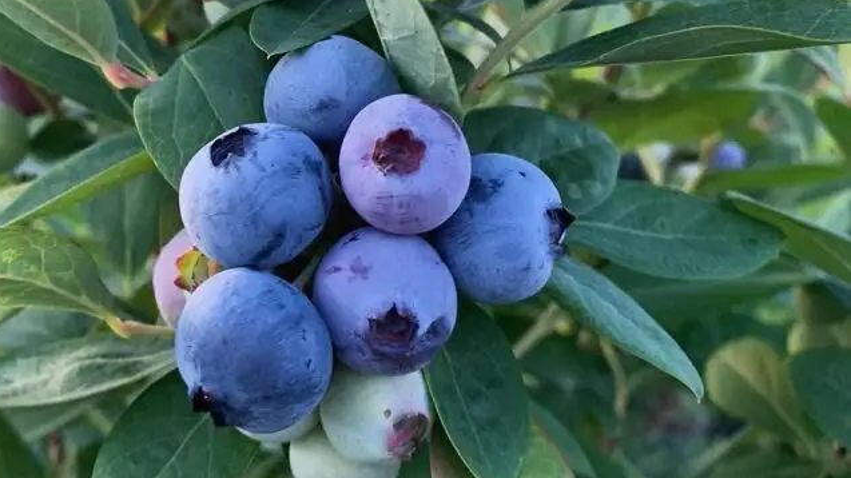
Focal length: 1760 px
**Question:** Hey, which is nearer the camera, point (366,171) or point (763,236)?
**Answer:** point (366,171)

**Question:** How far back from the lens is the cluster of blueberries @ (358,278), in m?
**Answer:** 0.181 metres

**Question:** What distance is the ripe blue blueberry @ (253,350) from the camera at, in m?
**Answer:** 0.177 metres

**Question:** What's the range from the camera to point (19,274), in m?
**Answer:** 0.200 metres

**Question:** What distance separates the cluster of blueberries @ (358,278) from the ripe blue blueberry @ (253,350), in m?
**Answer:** 0.014 metres

